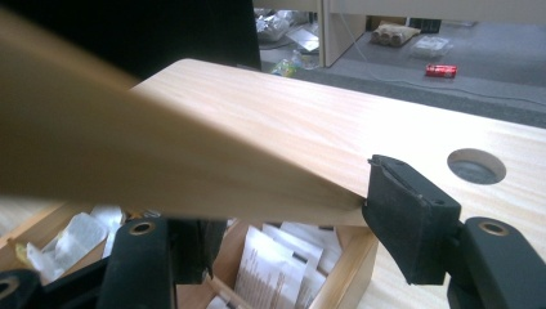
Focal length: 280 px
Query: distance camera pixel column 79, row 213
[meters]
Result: 0.233 meters.
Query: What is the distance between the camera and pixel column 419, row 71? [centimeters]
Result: 154.4 centimeters.
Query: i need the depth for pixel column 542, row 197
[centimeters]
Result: 24.3 centimeters.
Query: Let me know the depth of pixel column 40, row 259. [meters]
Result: 0.197 meters.
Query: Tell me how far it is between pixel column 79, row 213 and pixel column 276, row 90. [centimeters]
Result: 30.3 centimeters.
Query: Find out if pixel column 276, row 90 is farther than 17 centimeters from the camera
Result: Yes.
